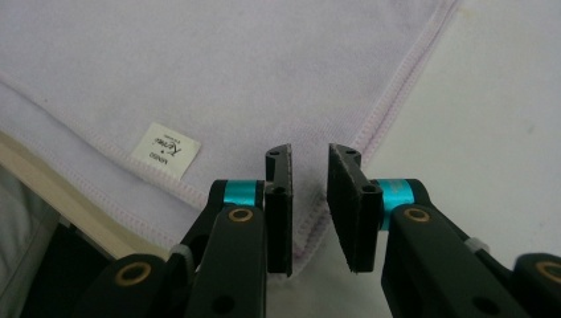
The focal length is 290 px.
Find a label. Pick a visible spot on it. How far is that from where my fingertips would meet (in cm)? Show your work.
Where the fingertips would meet: at (302, 175), depth ≈ 11.2 cm
Label: at (166, 150), depth ≈ 13.9 cm
Forward = object depth − fingertip depth = 13.9 − 11.2 = 2.7 cm
Right of the fingertips ≈ -6.4 cm
Down from the fingertips ≈ -1.1 cm
Straight-line distance = √(forward² + right² + down²) = √(2.7² + (-6.4)² + (-1.1)²) = 7.0 cm
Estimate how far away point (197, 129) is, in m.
0.143
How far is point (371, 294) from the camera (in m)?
0.100
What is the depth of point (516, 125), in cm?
12.8
